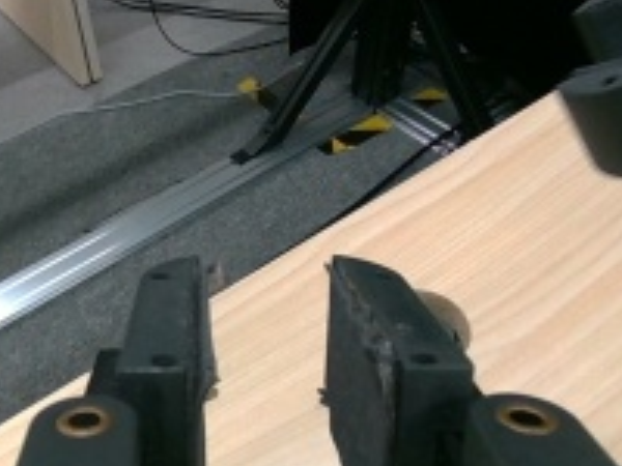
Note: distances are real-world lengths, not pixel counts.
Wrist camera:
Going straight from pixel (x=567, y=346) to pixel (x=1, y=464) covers 0.288 m.
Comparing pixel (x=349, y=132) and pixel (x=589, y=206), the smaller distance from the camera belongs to pixel (x=589, y=206).
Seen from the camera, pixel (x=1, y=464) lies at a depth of 0.298 m.
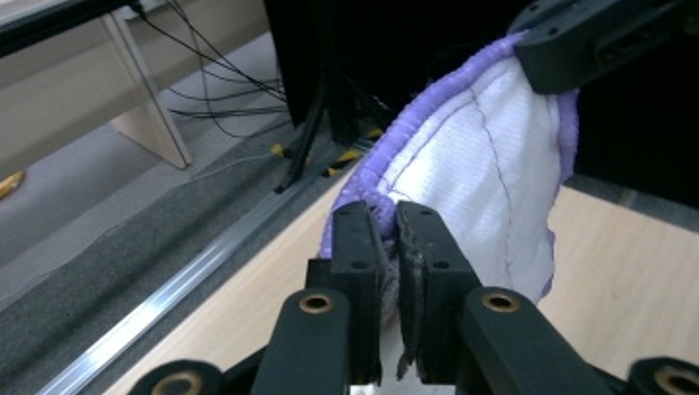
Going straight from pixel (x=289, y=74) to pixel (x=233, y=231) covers 0.563 m.
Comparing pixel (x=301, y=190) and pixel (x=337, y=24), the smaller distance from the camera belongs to pixel (x=337, y=24).
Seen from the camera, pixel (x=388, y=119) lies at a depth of 1.482 m.
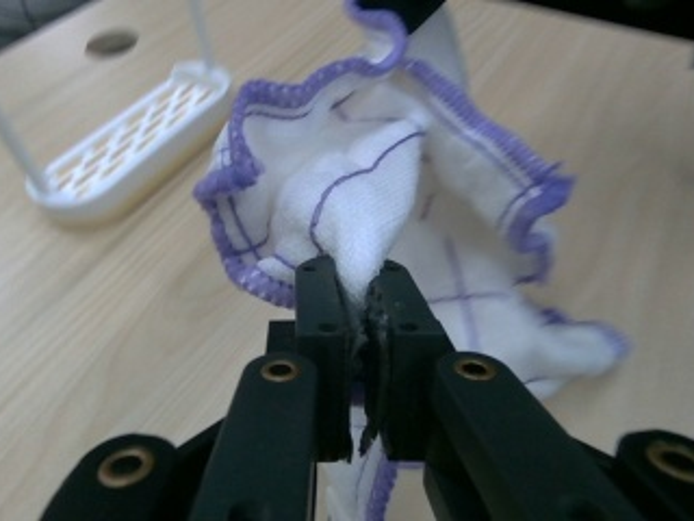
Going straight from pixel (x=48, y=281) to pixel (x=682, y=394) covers 0.344 m.
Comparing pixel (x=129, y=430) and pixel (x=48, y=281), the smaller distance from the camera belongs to pixel (x=129, y=430).
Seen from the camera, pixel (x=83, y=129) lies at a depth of 0.352 m.
